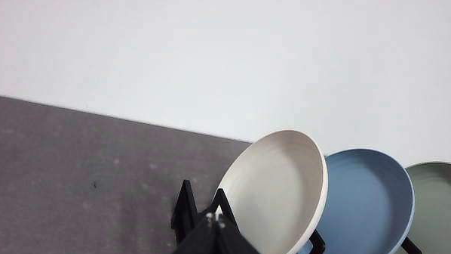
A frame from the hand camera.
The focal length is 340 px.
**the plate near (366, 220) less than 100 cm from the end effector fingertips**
yes

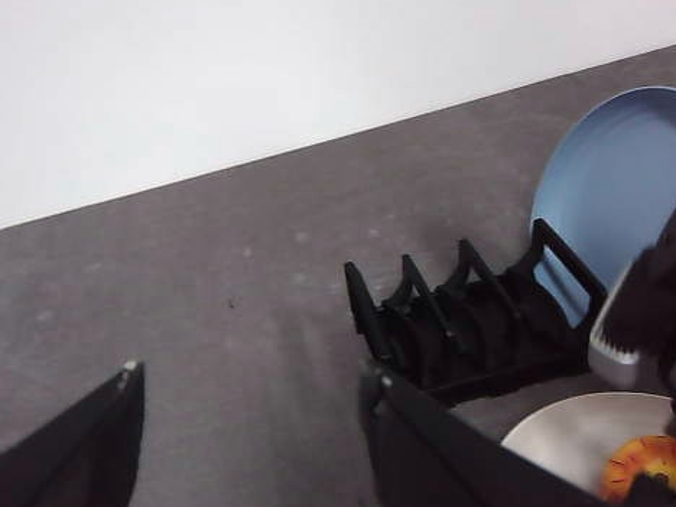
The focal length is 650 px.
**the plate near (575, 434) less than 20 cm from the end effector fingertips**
no

